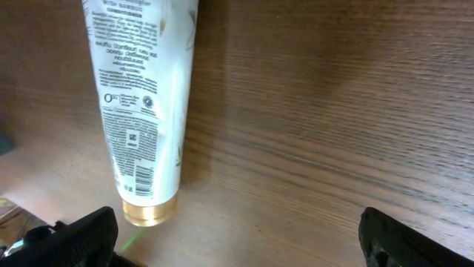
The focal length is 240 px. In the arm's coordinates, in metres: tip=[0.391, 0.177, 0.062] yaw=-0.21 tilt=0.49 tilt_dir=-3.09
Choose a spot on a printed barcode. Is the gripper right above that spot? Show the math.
Printed barcode: pixel (143, 180)
Where the gripper would land: (287, 137)
Offset right in the picture ≈ -0.089 m
Offset up in the picture ≈ -0.042 m
Picture right, in the arm's axes = (cos(yaw), sin(yaw)) = (cos(-0.21), sin(-0.21)) = (0.978, -0.208)
Picture up, in the arm's axes = (-sin(yaw), cos(yaw)) = (0.208, 0.978)
Move = offset right · picture right + offset up · picture up = -0.089 · (0.978, -0.208) + (-0.042) · (0.208, 0.978) = (-0.096, -0.023) m
New position = tip + move = (0.391, 0.177) + (-0.096, -0.023) = (0.295, 0.154) m
Distance to move = √((-0.096)² + (-0.023)²) = 0.099 m
Lined up (within 0.02 m)? 0.099 ≥ 0.02, so no
